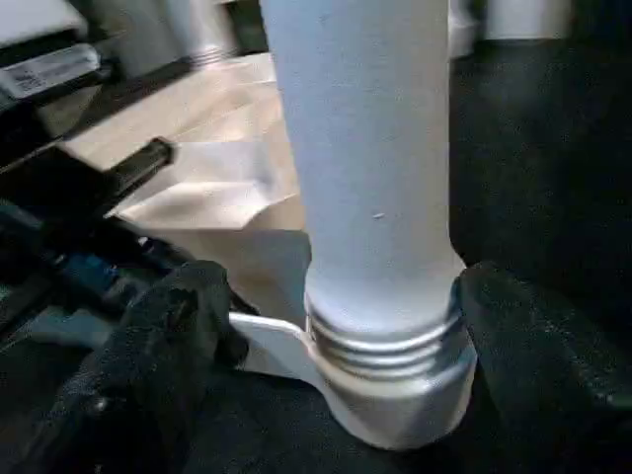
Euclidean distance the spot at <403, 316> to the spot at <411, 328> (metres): 0.004
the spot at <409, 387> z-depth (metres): 0.102
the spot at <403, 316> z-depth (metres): 0.095
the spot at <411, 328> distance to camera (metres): 0.095
